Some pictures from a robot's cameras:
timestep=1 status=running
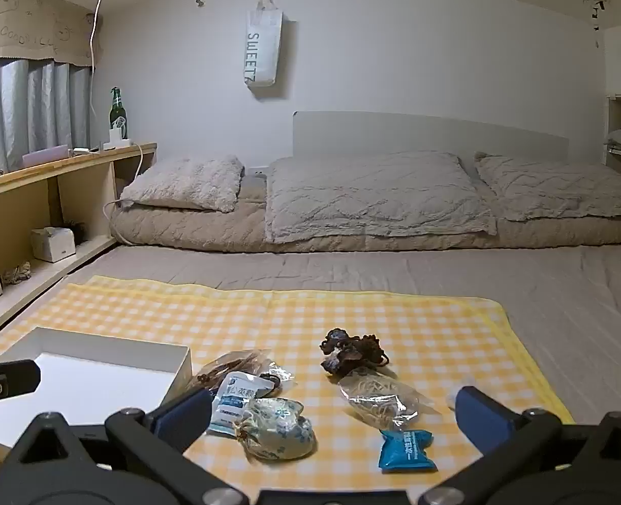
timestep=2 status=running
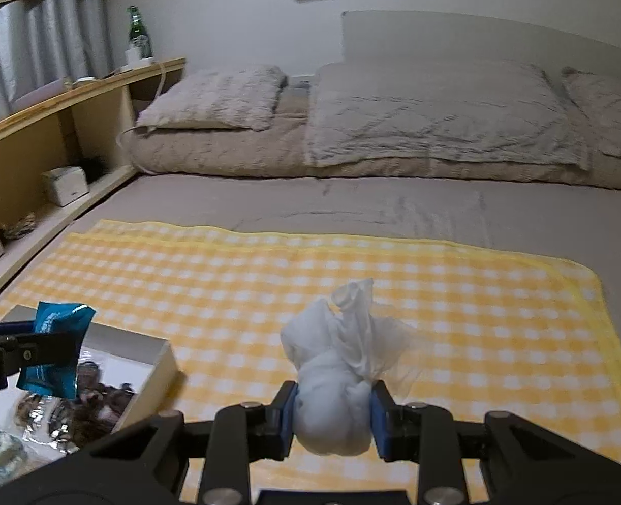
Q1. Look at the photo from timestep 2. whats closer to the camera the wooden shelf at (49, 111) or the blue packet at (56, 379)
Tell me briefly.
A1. The blue packet sits closer.

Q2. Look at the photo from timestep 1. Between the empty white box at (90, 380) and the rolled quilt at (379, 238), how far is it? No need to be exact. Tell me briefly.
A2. They're about 826 mm apart.

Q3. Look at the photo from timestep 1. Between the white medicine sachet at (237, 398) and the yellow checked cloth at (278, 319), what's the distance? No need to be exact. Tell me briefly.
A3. Around 266 mm.

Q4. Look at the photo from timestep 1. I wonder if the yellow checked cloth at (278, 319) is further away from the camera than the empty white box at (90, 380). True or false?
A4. true

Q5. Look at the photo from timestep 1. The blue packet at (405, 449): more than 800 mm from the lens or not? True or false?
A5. false

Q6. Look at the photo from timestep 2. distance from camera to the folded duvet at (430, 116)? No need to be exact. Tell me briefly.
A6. It's about 816 mm away.

